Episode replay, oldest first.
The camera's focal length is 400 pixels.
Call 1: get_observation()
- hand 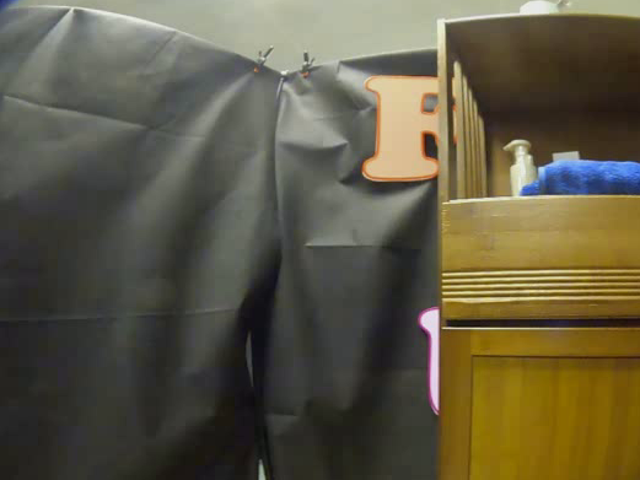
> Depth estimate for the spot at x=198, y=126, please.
72.9 centimetres.
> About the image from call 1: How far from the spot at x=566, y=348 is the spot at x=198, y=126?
73.9 centimetres.
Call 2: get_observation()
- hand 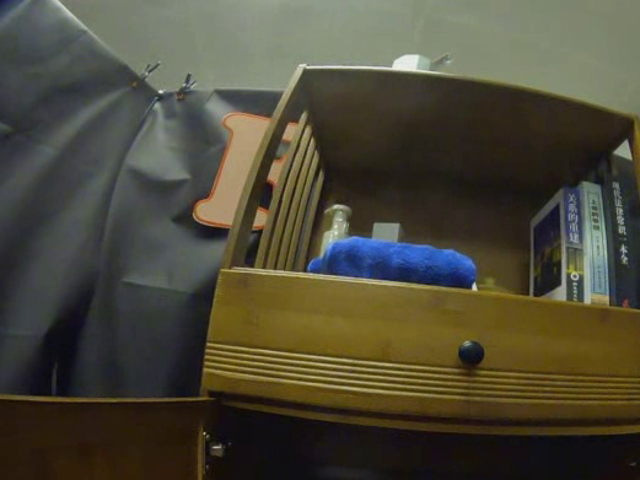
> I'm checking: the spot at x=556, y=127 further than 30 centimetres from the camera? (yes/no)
Yes.
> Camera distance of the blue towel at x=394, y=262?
41.4 centimetres.
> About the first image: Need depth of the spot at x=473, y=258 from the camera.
37.4 centimetres.
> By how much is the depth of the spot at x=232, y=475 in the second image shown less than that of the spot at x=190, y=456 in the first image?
13.7 centimetres.
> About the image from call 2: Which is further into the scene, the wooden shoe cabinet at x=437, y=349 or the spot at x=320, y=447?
The spot at x=320, y=447.
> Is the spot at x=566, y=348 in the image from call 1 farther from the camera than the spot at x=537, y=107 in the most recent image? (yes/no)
No.
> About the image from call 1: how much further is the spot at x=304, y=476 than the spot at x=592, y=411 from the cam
37.9 centimetres.
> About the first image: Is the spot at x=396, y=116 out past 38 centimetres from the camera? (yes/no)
Yes.
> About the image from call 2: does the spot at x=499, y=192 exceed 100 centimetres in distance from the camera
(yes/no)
No.
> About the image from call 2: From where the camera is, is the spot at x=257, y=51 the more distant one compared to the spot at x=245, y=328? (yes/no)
Yes.
